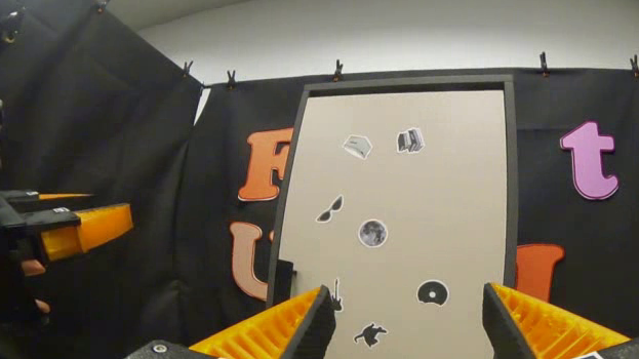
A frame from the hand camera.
<question>Tell me how far into the scene the cabinet door near (397,266) sits, measured from the camera. Use mm.</question>
<answer>472 mm.</answer>
<question>Where along the depth axis is point (294,349), counting from the camera in mm?</question>
<answer>103 mm.</answer>
<question>Point (563,88) is how far from the camera in mm?</question>
<answer>762 mm.</answer>
